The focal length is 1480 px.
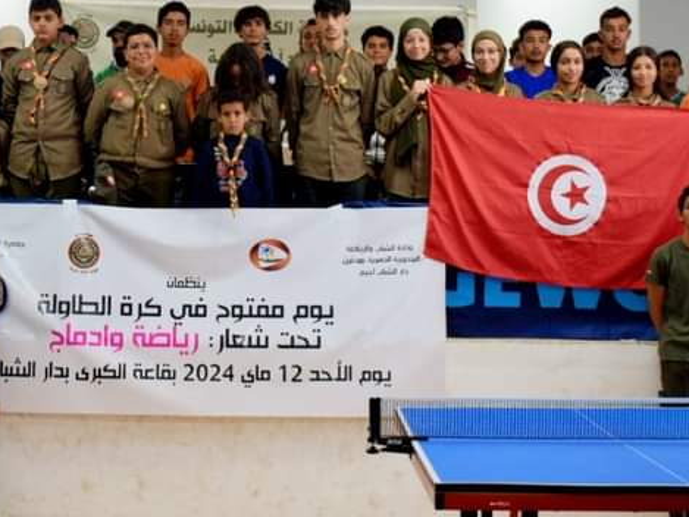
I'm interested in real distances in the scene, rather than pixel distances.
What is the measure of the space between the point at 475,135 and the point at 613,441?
9.76 feet

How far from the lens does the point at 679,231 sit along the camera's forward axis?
951 cm

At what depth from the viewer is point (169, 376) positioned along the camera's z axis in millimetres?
9094

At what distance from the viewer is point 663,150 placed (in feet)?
30.9

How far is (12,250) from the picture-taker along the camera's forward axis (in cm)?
911

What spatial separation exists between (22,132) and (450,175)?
281cm

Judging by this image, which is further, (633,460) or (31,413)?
(31,413)

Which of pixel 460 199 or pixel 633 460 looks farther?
pixel 460 199

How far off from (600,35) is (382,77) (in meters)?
2.35

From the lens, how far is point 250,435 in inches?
363

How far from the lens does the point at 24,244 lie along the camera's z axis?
29.9 feet

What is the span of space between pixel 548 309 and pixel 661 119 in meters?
1.38

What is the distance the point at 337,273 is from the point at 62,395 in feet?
6.07

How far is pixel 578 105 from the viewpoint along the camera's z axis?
9.37m

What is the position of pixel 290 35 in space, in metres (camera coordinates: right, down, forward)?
(-0.54, -2.21, 14.64)

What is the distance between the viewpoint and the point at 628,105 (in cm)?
952

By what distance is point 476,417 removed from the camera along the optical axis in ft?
23.0

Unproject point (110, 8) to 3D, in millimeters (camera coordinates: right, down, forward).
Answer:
(-2291, -2460, 14310)

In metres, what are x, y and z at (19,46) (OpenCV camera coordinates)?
(-2.87, -1.87, 12.82)

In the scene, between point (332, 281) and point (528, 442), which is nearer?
point (528, 442)

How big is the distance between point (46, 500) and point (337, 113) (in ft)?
9.97
